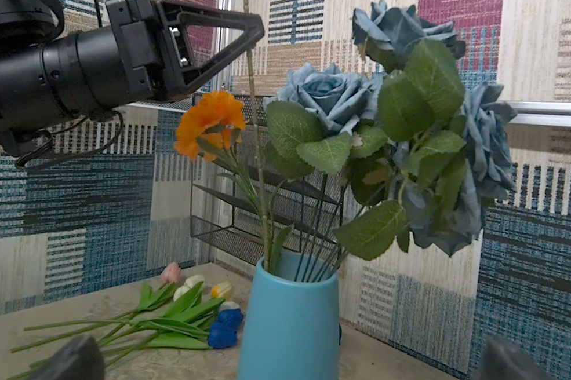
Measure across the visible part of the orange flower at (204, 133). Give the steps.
Physical span ≈ 7.3 cm
Opposite edges: (183, 154), (239, 100)
Apparent span = √((239 − 183)² + (154 − 100)²) = 78 px
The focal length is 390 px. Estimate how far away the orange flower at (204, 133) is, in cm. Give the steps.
Distance from the camera = focal length × physical span ÷ apparent span = 390 × 7.3 ÷ 78 = 36.5 cm
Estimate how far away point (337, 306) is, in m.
0.318
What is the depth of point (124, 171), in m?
0.855
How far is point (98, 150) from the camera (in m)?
0.793
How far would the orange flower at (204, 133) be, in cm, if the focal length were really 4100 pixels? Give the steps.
Distance from the camera = focal length × physical span ÷ apparent span = 4100 × 7.3 ÷ 78 = 383.7 cm
